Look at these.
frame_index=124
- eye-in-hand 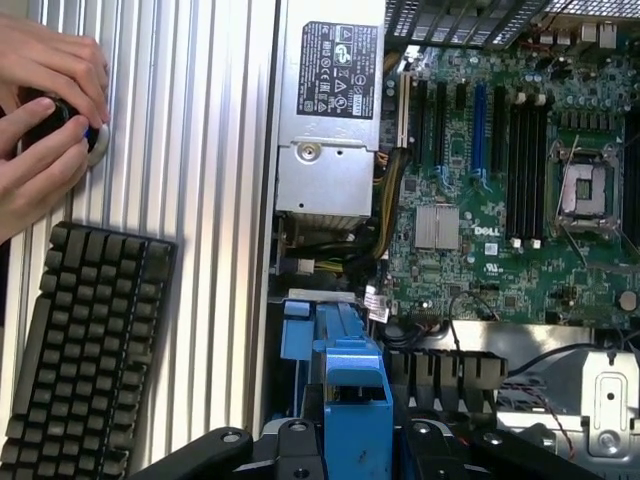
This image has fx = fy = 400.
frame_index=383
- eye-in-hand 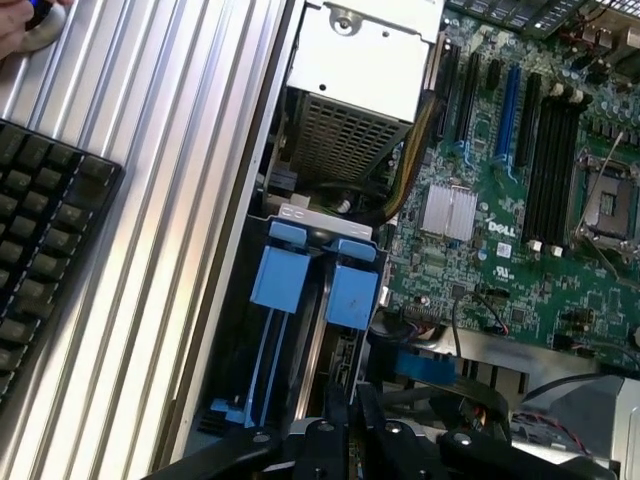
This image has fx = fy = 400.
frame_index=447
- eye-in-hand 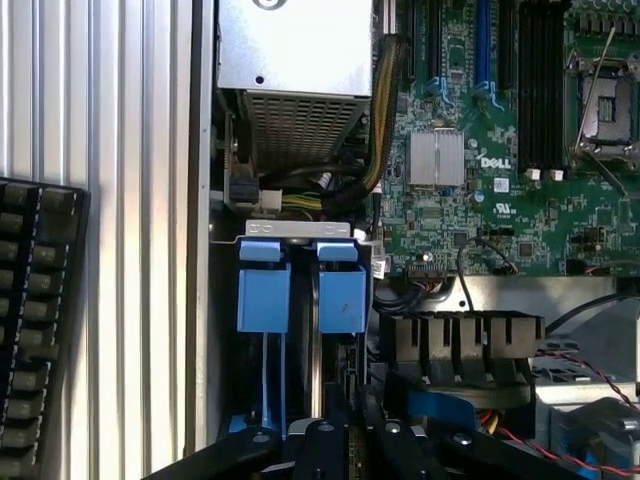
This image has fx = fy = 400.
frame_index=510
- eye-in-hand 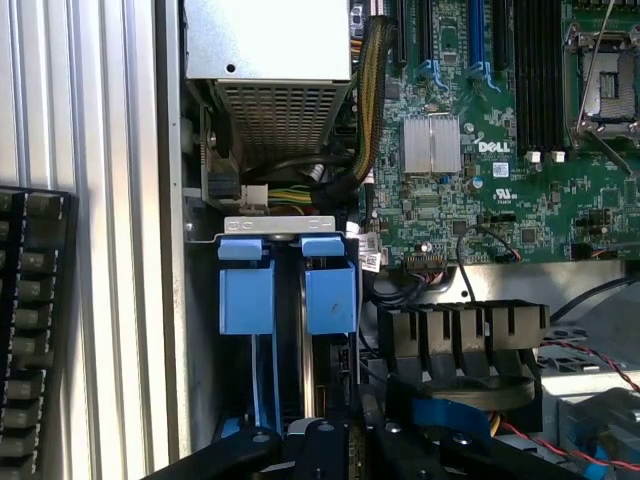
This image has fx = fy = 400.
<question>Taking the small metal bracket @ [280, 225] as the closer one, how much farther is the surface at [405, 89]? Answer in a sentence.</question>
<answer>It's 14.2 cm farther away.</answer>
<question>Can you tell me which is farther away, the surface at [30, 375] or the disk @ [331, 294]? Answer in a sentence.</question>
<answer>The surface at [30, 375] is the more distant one.</answer>
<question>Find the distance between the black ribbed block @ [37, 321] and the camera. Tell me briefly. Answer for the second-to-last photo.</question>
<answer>26.8 cm.</answer>
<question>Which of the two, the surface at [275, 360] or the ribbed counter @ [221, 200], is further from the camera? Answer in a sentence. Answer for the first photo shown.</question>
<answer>The ribbed counter @ [221, 200] sits farther back.</answer>
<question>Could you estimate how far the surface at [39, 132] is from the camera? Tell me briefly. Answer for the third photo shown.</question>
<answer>29.6 cm, roughly.</answer>
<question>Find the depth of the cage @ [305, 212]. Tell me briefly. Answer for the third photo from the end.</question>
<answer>17.9 cm from the camera.</answer>
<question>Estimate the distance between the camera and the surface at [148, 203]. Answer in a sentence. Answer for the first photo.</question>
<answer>It's 41.6 cm away.</answer>
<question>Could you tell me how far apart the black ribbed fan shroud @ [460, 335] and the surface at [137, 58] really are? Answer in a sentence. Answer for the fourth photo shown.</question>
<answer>It's about 30.5 cm.</answer>
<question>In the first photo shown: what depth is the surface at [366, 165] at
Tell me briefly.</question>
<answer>About 25.6 cm.</answer>
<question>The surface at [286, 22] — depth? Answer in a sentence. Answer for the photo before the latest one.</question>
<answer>That's 15.5 cm.</answer>
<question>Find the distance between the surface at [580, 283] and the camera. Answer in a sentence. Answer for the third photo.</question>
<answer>The depth is 33.9 cm.</answer>
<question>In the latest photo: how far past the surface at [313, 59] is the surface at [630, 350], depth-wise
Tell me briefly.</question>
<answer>9.8 cm, approximately.</answer>
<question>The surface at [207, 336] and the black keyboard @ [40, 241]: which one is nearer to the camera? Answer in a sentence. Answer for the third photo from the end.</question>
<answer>The surface at [207, 336] is closer.</answer>
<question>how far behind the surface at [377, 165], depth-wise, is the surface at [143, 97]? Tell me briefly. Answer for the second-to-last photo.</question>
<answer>by 7.6 cm</answer>
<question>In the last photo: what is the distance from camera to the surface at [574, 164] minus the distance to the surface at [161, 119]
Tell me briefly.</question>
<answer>Roughly 17.4 cm farther from the camera.</answer>
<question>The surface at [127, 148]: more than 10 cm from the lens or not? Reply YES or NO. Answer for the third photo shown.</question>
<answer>YES</answer>
